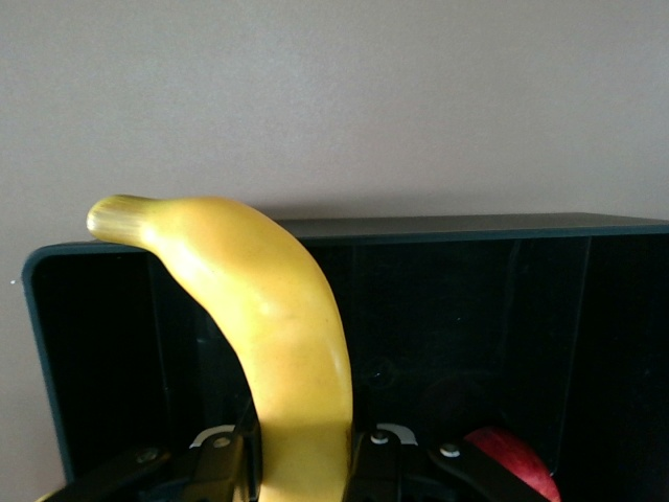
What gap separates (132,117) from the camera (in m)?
0.24

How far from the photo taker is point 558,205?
278 mm

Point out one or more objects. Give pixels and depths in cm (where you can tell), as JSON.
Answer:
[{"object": "banana", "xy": [277, 335], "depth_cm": 12.1}, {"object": "apple", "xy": [512, 465]}]

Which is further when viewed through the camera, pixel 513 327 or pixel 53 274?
pixel 513 327

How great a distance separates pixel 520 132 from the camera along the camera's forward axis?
26.3cm

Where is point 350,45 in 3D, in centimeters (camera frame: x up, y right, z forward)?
(12.5, 0.8, 23.9)

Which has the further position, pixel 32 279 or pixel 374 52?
pixel 374 52

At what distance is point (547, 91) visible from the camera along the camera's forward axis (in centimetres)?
25.8

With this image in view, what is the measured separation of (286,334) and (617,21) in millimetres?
288

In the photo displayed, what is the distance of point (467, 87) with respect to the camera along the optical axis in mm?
252

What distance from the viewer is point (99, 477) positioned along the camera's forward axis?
100 mm

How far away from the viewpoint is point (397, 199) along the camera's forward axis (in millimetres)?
265

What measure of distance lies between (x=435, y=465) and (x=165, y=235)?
0.336 feet

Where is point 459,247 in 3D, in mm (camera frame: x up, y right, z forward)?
(6, 82, 274)

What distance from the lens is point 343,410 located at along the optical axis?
0.415ft

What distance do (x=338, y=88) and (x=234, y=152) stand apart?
7.4 centimetres

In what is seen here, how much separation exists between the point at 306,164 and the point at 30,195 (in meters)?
0.17
